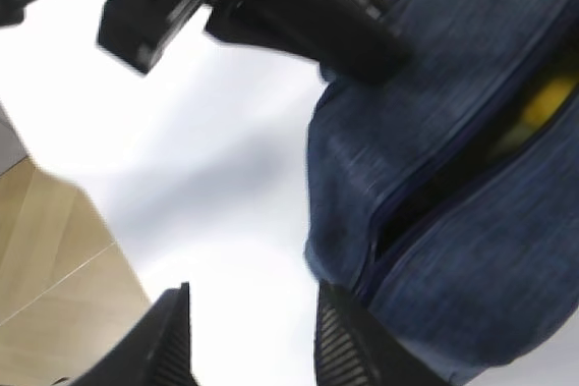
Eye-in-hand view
**Question:** sideways move needed to align with the lemon @ (548, 101)?
(A) 3.8 in right
(B) 3.8 in left
**Answer:** A

**Question:** What forward advance puts the fingertips level with the lemon @ (548, 101)?
(A) 11.5 in
(B) 6.7 in
(C) 2.3 in
(D) 3.9 in
**Answer:** C

**Question:** how far up or down should you move the gripper, in its own frame, to line up on the lemon @ (548, 101)?
(A) 1.5 in up
(B) 1.5 in down
**Answer:** A

